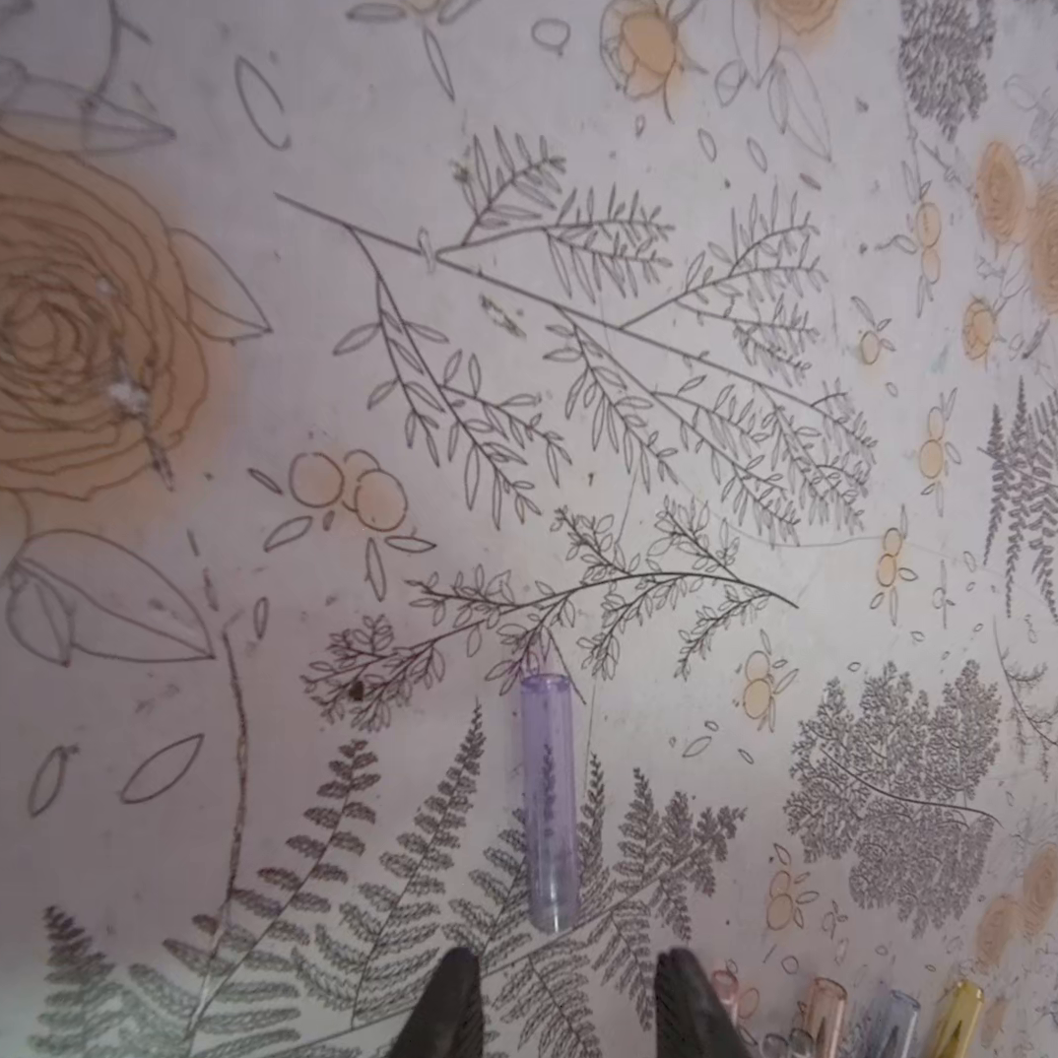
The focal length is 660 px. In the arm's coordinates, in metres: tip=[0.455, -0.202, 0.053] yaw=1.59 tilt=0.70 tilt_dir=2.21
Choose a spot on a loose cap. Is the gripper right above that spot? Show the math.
Loose cap: pixel (548, 800)
Spot straight below the gripper: (466, 868)
Error right in the image ≈ 0.016 m
Error up in the image ≈ 0.011 m
Image right, in the arm's axes = (cos(yaw), sin(yaw)) = (cos(1.59), sin(1.59)) = (-0.019, 1.000)
Image up, in the arm's axes = (-sin(yaw), cos(yaw)) = (-1.000, -0.019)
Move = error right · image right + error up · image up = 0.016 · (-0.019, 1.000) + 0.011 · (-1.000, -0.019) = (-0.011, 0.016) m
New position = tip + move = (0.455, -0.202) + (-0.011, 0.016) = (0.444, -0.186) m
Distance to move = √((-0.011)² + 0.016²) = 0.019 m
Lined up (within 0.02 m)? 0.019 < 0.02, so yes
